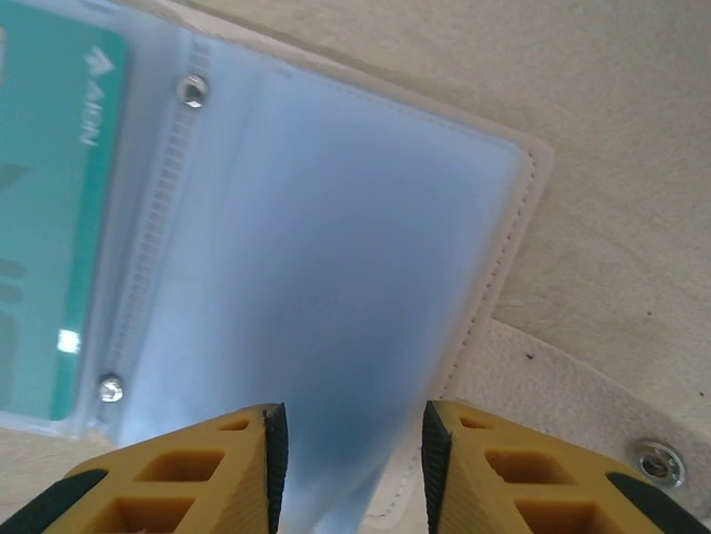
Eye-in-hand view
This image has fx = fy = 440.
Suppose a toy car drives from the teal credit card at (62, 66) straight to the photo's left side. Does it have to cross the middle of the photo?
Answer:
no
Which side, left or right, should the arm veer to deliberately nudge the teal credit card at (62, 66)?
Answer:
left
